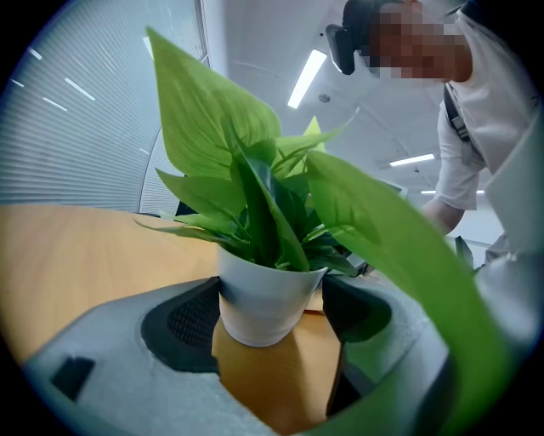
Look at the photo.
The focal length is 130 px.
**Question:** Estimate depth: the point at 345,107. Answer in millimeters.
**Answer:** 2044 mm

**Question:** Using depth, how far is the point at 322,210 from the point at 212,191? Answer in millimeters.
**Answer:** 64 mm

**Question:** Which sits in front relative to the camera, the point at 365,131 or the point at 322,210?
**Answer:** The point at 322,210

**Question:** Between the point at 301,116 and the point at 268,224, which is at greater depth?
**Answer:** The point at 301,116

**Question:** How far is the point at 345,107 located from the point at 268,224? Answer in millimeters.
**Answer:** 3423 mm

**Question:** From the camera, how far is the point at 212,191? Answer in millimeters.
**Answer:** 73 mm

